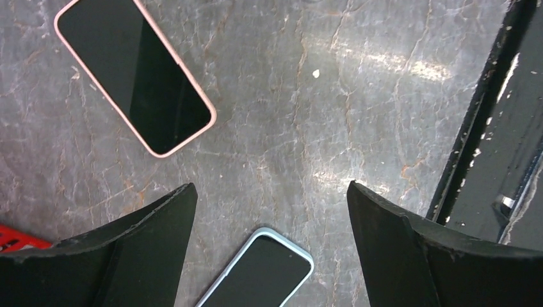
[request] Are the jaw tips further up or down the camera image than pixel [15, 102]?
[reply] down
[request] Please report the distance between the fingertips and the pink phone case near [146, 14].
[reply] 19.9cm
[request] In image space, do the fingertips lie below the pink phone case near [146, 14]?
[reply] yes
